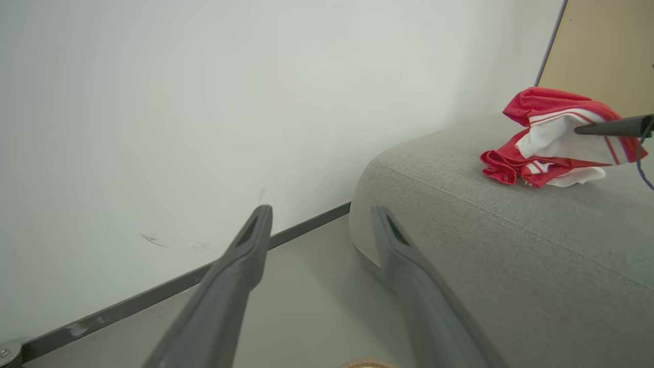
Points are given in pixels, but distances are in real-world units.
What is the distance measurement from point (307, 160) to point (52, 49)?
0.550 meters

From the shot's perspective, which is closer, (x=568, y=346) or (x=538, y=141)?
(x=568, y=346)

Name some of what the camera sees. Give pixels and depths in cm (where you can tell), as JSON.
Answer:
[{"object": "plain white wall", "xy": [153, 92], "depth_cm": 45.5}, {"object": "dark skirting strip", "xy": [127, 304], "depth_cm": 57.4}, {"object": "tan panel", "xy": [607, 46]}]

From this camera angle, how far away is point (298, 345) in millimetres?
532

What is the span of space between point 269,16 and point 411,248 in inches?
23.18

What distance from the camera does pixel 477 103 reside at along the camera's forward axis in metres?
1.264

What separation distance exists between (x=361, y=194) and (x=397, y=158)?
11.5 centimetres

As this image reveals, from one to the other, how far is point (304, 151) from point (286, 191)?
13.1 centimetres

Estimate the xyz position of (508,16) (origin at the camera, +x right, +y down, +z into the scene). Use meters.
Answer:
(0.809, -0.717, 1.072)

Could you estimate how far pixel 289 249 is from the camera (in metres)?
0.776

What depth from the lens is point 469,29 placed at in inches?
37.36

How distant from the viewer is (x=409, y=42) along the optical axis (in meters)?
0.788

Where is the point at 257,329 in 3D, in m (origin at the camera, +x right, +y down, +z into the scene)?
(-0.154, 0.344, 0.560)

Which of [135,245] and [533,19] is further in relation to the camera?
[533,19]

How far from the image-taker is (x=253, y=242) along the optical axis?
0.084 metres

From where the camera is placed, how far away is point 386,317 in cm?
58.4

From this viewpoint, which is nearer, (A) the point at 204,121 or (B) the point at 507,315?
(B) the point at 507,315

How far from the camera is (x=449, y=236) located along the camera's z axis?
0.413 meters
